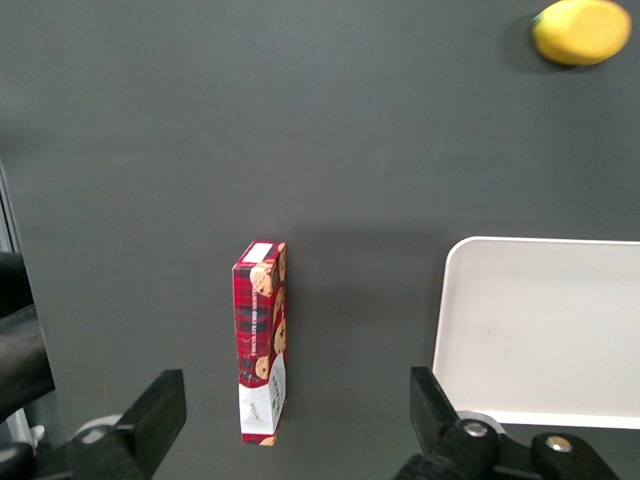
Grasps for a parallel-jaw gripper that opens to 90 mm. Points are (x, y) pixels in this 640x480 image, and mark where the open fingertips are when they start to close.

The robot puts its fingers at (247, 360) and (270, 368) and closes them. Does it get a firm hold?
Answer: No

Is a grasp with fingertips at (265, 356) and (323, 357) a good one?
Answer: No

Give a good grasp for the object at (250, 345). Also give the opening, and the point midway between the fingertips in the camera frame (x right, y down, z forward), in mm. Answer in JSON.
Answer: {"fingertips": [[229, 350], [286, 350]], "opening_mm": 68, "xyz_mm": [-77, 124, 458]}

